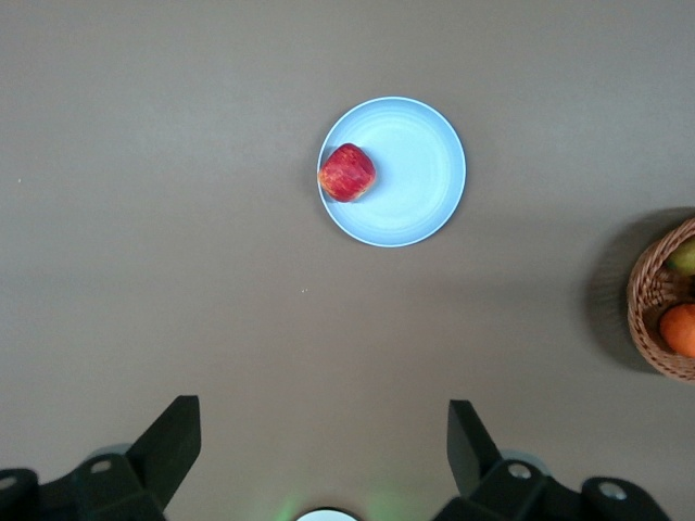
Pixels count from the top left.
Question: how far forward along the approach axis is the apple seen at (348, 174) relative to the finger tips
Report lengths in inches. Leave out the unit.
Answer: 14.8

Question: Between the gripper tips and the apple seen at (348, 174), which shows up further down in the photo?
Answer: the gripper tips

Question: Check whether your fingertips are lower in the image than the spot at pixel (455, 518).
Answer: no

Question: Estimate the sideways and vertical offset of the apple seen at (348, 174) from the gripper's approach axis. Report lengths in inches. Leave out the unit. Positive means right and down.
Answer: (0.2, -5.6)

